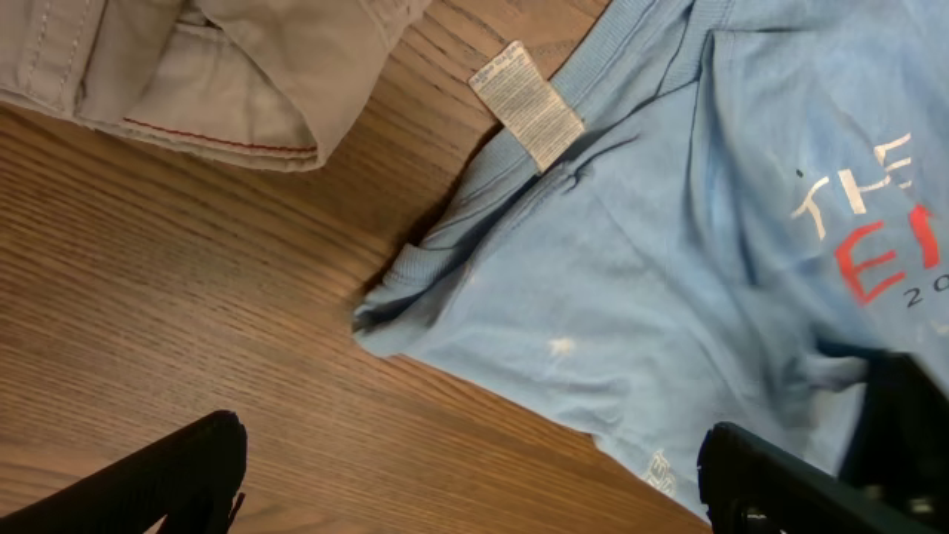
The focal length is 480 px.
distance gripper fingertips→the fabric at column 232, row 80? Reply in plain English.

The separation between the fingertips and the fabric at column 232, row 80 measures 0.118 m.

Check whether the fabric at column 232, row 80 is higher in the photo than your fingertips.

Yes.

